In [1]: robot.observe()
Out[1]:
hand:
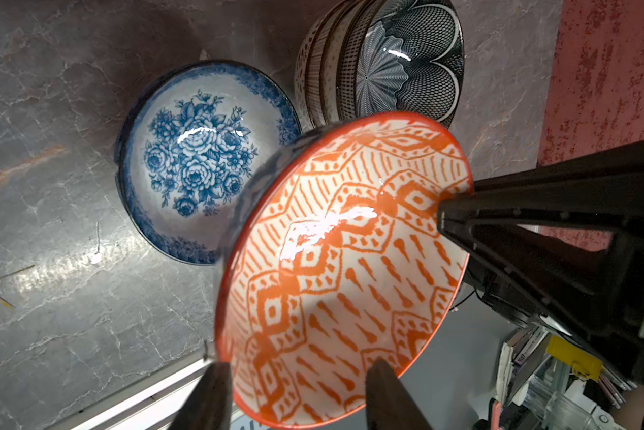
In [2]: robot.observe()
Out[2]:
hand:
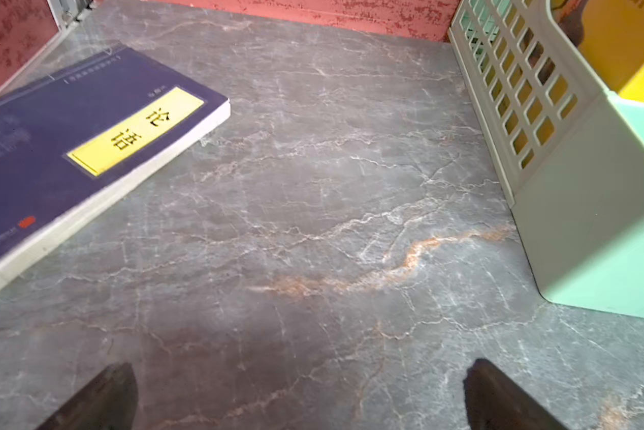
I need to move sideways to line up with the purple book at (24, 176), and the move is 160 mm left.
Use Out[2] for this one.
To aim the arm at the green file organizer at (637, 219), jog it 147 mm right and 8 mm up.
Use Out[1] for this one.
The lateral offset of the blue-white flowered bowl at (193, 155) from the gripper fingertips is 74 mm left.
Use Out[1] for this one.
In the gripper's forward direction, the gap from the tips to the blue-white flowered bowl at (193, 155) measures 164 mm.
